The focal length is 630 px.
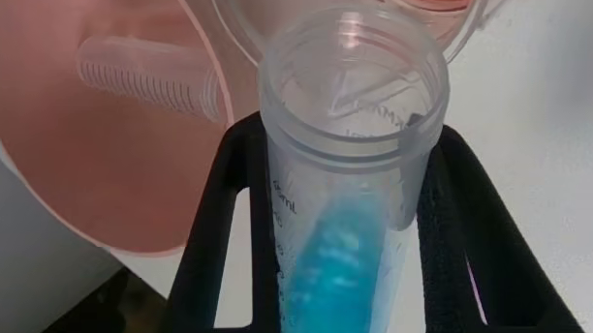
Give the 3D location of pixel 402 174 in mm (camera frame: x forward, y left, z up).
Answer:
(109, -18, -1)

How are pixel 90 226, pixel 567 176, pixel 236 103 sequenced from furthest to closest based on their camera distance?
pixel 90 226
pixel 567 176
pixel 236 103

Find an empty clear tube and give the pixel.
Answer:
[151,77]

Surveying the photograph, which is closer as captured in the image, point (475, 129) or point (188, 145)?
point (475, 129)

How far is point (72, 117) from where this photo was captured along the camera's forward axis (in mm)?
328

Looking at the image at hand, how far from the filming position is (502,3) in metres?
0.24

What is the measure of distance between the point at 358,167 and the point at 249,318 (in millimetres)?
301

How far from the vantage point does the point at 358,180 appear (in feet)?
0.35

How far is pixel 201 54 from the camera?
0.877ft

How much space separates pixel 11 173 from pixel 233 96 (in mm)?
349

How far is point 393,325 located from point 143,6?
21.3 centimetres

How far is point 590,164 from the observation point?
254mm

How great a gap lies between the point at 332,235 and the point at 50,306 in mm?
738

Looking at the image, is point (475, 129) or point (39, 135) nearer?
point (475, 129)

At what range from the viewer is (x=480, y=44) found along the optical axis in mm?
255

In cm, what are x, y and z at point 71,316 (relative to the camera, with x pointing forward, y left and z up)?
(119.7, 43.2, -28.7)

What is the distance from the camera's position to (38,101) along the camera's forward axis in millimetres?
317

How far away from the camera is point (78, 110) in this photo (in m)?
0.33
